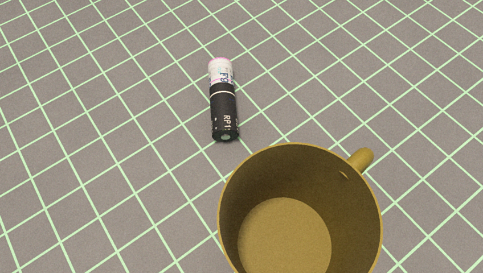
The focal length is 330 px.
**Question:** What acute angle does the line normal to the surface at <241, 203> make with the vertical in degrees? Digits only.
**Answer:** 85

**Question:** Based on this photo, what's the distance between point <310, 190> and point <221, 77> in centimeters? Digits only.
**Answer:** 11.6

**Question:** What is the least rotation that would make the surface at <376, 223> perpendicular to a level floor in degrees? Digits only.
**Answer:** 0

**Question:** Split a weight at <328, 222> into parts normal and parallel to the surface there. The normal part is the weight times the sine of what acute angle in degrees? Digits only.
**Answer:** 8

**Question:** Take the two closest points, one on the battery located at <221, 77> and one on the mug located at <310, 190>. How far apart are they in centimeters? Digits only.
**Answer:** 5.1

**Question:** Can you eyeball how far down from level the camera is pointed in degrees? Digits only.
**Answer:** 63

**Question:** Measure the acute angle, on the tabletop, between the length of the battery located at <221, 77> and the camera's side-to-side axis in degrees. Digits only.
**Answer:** 85

